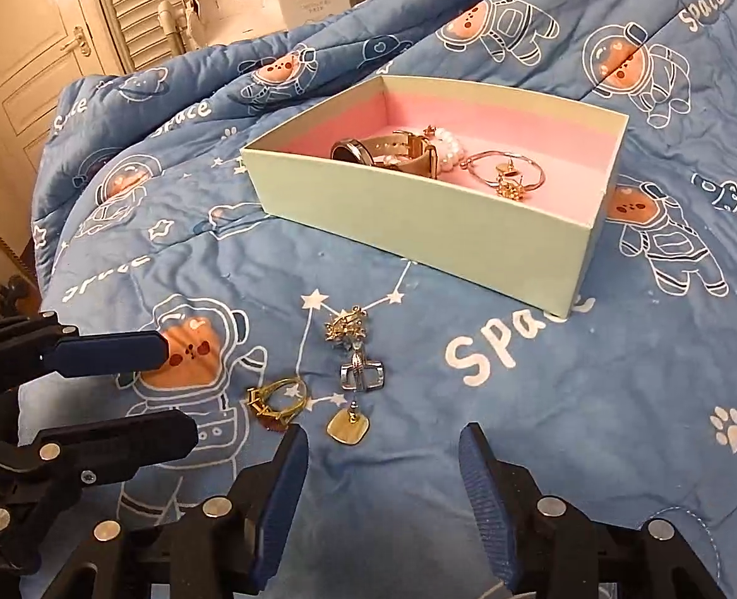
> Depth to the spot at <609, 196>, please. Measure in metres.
0.165 metres.
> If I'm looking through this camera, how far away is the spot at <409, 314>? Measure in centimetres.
16.9 centimetres.
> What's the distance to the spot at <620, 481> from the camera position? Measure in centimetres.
10.2 centimetres.
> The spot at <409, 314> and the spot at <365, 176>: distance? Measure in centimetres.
6.6 centimetres.
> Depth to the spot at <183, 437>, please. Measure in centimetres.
10.9 centimetres.
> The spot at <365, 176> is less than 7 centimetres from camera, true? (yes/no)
No.
